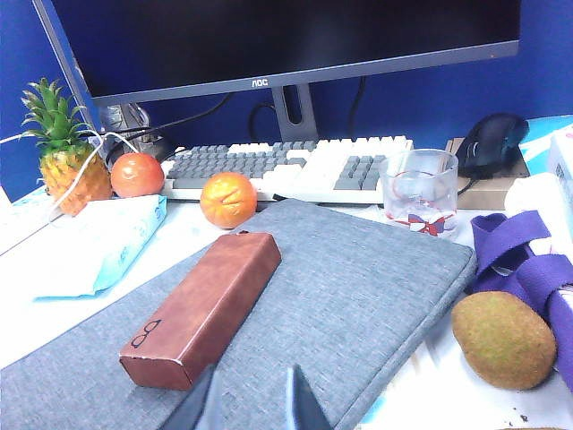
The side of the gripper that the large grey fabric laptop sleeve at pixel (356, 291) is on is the right.
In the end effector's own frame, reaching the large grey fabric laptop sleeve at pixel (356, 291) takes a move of 6.0 cm to the right, 15.5 cm down and 19.9 cm forward.
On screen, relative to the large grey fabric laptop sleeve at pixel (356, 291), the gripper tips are lower.
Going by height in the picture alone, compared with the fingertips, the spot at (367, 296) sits higher.
